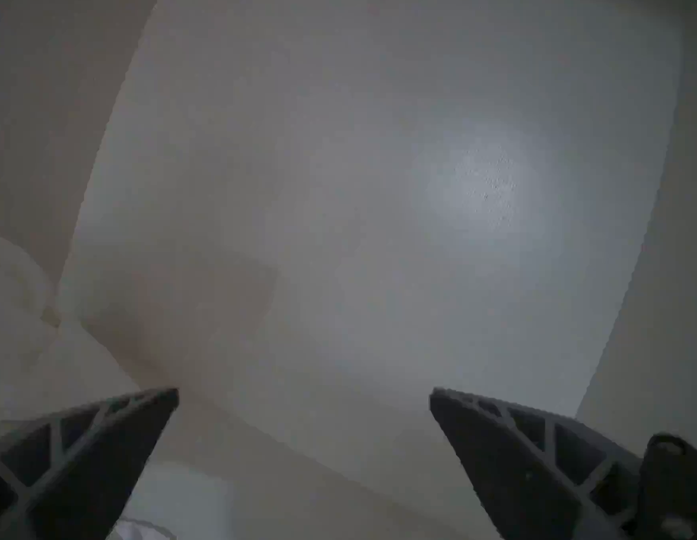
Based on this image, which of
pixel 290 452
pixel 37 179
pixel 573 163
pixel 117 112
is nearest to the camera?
pixel 573 163

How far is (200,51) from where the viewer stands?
0.669 meters

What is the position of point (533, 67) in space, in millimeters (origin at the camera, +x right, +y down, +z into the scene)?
(266, -288, 534)

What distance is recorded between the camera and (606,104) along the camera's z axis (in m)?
0.508

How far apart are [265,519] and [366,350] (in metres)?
0.264

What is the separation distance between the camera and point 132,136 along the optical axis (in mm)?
697

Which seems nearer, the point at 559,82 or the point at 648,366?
the point at 648,366

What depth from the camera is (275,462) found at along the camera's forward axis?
52.7 cm

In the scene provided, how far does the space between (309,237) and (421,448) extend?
35.4 cm

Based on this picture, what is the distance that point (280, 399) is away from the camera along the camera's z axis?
1.967ft

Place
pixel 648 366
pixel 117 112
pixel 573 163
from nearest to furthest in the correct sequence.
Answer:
pixel 648 366 < pixel 573 163 < pixel 117 112

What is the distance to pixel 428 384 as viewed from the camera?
548 millimetres

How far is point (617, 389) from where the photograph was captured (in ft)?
1.361

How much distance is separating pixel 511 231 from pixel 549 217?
52mm

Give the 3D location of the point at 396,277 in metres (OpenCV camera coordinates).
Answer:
(0.071, 0.010, 0.567)

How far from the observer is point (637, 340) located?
16.35 inches

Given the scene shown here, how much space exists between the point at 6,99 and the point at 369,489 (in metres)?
0.854

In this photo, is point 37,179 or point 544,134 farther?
point 37,179

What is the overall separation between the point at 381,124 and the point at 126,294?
21.55 inches

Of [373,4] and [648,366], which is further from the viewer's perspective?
[373,4]

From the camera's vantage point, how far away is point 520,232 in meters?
0.529

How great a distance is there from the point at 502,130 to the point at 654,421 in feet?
1.322

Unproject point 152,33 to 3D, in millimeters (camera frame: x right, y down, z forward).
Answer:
(-387, -480, 700)
